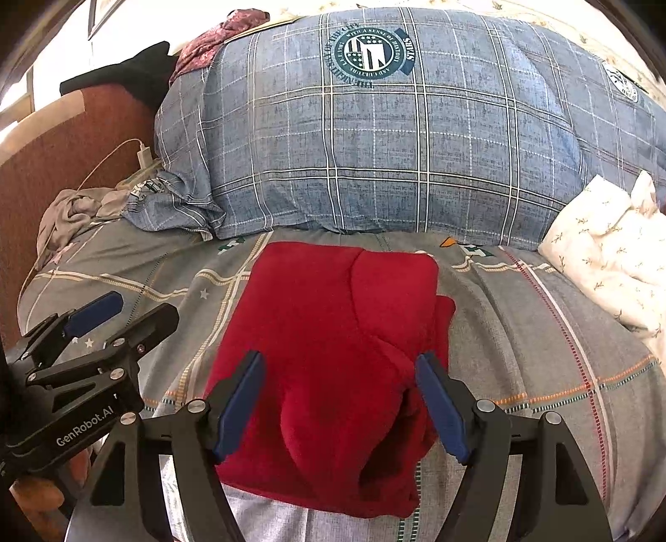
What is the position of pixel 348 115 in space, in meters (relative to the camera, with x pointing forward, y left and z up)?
(0.373, -0.024, 0.259)

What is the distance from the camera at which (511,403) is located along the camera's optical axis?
0.160 m

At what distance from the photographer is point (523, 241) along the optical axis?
36.1 centimetres

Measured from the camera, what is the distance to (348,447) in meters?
0.119

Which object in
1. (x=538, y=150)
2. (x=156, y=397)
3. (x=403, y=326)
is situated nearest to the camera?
(x=403, y=326)

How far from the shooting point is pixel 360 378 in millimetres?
152

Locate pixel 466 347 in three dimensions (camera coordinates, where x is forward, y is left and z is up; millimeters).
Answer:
(212, -126, -71)

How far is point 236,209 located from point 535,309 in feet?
1.750

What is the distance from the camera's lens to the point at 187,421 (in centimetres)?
6.0

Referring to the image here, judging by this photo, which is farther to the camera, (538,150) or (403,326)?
(538,150)

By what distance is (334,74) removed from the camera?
1.153ft

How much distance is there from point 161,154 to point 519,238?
2.536 ft

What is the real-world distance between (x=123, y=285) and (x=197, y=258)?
161 millimetres

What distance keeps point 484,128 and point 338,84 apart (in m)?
0.250

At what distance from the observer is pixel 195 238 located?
18.59 inches

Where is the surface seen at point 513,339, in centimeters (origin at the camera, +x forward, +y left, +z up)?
(21.1, -18.5, -6.8)

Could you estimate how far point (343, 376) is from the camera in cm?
15.6

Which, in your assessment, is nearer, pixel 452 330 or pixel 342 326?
pixel 342 326

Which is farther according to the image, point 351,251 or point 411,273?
point 351,251

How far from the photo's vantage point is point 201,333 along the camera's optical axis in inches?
11.36

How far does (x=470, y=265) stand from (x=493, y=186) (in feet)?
0.494

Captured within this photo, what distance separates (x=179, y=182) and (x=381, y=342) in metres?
0.525

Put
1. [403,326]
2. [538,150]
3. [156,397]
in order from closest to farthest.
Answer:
[403,326]
[156,397]
[538,150]
